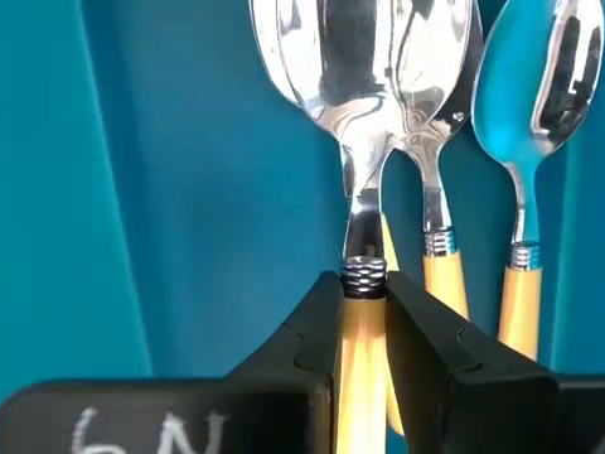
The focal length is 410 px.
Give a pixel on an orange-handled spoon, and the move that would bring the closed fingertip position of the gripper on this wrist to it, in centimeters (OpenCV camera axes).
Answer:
[363,331], offset (-0.4, 0.7, -1.1)

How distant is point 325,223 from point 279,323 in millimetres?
47

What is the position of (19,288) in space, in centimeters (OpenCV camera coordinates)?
(-8.0, 1.7, 12.2)

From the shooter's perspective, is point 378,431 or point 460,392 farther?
point 378,431

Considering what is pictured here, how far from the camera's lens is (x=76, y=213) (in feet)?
0.47

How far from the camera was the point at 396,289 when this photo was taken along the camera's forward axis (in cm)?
9.2

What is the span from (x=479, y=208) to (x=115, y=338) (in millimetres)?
141

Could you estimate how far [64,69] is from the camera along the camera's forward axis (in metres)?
0.14

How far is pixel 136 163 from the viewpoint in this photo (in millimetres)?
156

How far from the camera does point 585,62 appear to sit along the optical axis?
0.356 ft

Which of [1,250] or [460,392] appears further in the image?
[1,250]

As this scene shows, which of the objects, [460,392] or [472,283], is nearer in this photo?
[460,392]

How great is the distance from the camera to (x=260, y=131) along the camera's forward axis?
15.1 cm

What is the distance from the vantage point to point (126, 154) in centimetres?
15.5

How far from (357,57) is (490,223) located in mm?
77

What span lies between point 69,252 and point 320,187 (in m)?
0.09

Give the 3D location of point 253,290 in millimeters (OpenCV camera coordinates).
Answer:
(-19, 26, 168)

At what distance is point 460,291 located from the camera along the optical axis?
14.0 cm
